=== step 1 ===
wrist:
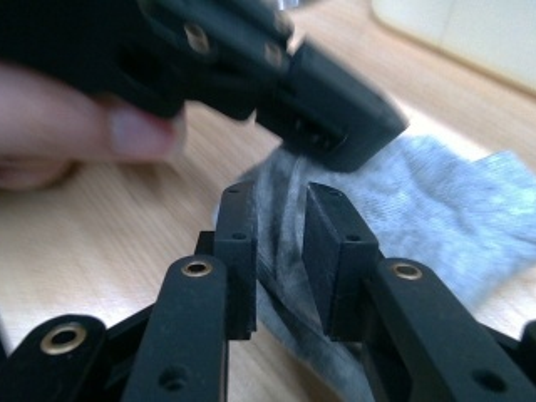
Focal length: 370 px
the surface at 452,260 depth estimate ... 9.1 centimeters
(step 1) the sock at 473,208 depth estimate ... 9.6 centimeters
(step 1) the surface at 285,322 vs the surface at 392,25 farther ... the surface at 392,25
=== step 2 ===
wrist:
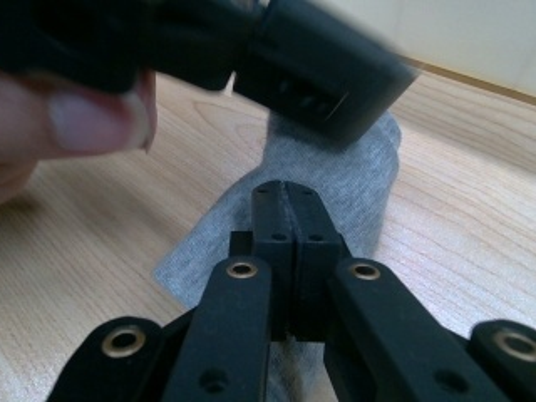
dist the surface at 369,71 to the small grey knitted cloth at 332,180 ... 2.9 centimeters
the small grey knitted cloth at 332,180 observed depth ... 9.8 centimeters
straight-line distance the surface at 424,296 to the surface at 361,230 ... 3.6 centimeters
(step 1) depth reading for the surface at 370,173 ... 10.1 centimeters
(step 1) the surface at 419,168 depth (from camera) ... 9.9 centimeters
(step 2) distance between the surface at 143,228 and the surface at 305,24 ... 9.8 centimeters
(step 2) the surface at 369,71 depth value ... 8.1 centimeters
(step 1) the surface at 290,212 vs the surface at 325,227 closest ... the surface at 325,227
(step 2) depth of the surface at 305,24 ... 7.5 centimeters
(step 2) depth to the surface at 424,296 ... 11.5 centimeters
